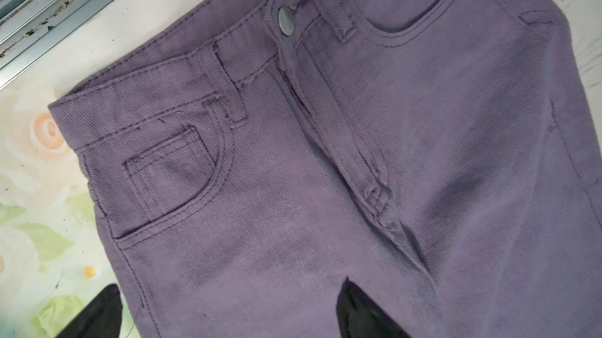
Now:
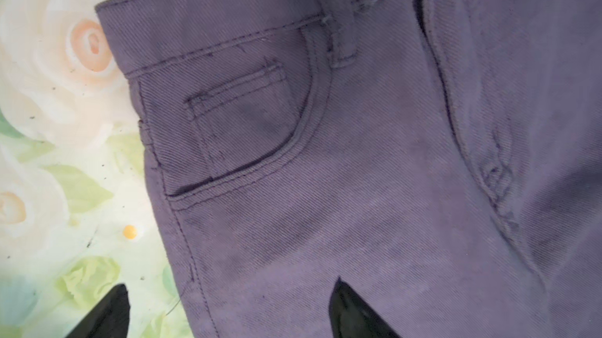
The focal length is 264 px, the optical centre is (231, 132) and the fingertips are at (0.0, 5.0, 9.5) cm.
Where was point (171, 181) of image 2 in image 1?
[116, 226]
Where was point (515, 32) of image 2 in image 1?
[367, 87]
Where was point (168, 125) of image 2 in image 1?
[110, 184]
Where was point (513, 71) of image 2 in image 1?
[374, 114]
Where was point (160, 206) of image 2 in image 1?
[110, 247]
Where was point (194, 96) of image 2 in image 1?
[128, 159]
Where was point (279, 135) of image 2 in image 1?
[199, 182]
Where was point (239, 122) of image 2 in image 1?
[165, 175]
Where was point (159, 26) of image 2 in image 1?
[95, 114]
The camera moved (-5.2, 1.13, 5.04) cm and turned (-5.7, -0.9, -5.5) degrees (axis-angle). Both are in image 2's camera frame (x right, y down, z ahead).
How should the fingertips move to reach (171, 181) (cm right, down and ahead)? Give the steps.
Same point in image 1: (116, 226)
Lens distortion: small
With the camera's turn undone = (116, 226) rotated by (5.7, 0.9, 5.5) degrees = (117, 186)
Parallax in x = 117 - 171 = -54 px
Pixels from centre = 117 - 231 = -114 px
Depth = (focal length · move right - pixels from centre · move ahead) / parallax = (264 · (-5.2) - (-114) · 5.04) / (-54) = (-1372.8 - (-574.56)) / (-54) = -798.24 / (-54) = 14.8 cm
Right of the camera ≈ -3.3 cm
Down from the camera ≈ 2.5 cm
Offset = (right, down, depth) - fingertips = (-3.3, 2.5, 14.8) - (0.0, 5.0, 9.5) = (-3.3, -2.5, 5.3) cm
Between the fingers? no
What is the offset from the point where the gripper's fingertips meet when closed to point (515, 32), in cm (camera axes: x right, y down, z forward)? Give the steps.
Same point in image 1: (367, 87)
Lens distortion: small
With the camera's turn undone = (367, 87) rotated by (5.7, 0.9, 5.5) degrees = (380, 73)
Parallax in x = 380 - 515 = -135 px
Pixels from centre = 380 - 231 = 149 px
Depth = (focal length · move right - pixels from centre · move ahead) / parallax = (264 · (-5.2) - 149 · 5.04) / (-135) = (-1372.8 - 750.96) / (-135) = -2123.76 / (-135) = 15.7 cm
Right of the camera ≈ 16.9 cm
Down from the camera ≈ -5.7 cm
Offset = (right, down, depth) - fingertips = (16.9, -5.7, 15.7) - (0.0, 5.0, 9.5) = (16.9, -10.7, 6.2) cm
Between the fingers? no
